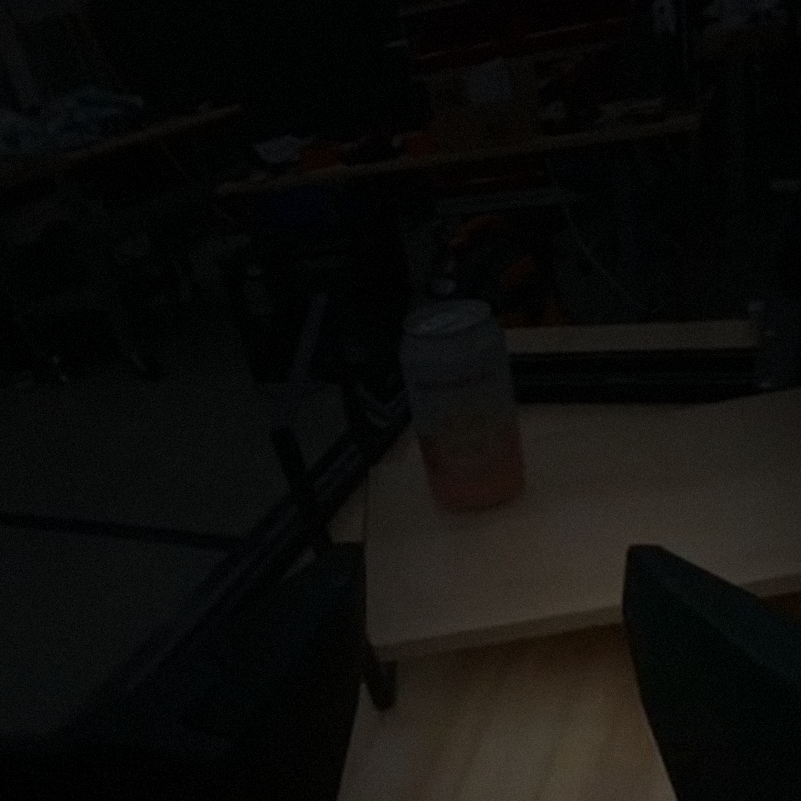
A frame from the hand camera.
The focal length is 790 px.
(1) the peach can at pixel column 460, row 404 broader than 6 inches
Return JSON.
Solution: {"result": false}
